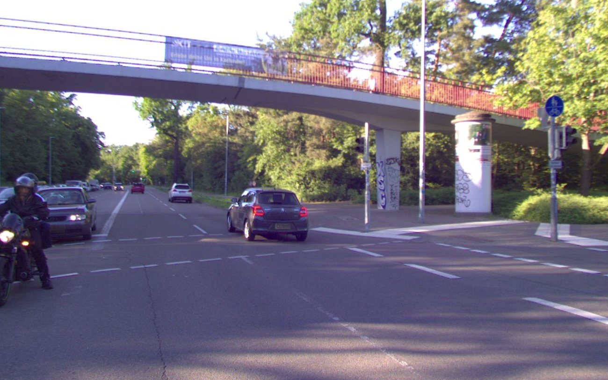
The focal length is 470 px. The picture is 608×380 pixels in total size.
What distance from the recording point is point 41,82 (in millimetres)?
17010

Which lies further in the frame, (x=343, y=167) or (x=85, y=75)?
(x=343, y=167)

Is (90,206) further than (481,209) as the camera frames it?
No

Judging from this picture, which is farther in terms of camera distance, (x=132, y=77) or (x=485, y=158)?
(x=485, y=158)

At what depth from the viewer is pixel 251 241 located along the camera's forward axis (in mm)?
12059

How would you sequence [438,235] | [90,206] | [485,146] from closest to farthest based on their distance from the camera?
[90,206], [438,235], [485,146]

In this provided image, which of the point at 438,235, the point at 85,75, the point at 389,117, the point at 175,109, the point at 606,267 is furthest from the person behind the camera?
the point at 175,109

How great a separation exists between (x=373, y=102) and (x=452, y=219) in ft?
21.2

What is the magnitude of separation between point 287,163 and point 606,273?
2665 centimetres

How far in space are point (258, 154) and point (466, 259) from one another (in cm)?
3039

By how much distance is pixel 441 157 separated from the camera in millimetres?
34932

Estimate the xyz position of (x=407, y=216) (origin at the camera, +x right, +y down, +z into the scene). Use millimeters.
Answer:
(4123, 1009, 18969)

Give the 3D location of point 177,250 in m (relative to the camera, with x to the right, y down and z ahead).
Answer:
(-2.76, 1.28, 10.00)

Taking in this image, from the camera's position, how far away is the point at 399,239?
13461mm

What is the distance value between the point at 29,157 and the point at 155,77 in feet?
157

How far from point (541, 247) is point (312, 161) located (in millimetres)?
21962

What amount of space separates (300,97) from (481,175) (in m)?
7.98

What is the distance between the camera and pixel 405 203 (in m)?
26.2

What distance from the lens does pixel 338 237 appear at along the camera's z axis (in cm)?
1361

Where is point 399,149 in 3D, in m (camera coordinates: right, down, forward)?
(4.63, -1.91, 23.01)

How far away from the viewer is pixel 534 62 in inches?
742

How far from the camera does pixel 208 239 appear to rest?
40.2 feet

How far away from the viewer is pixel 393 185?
22.8m
